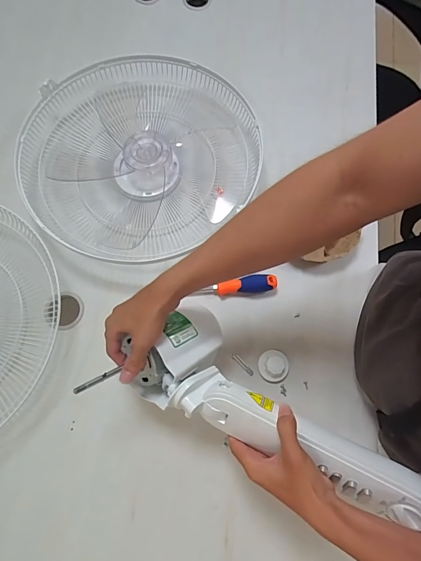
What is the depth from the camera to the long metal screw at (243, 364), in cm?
59.6
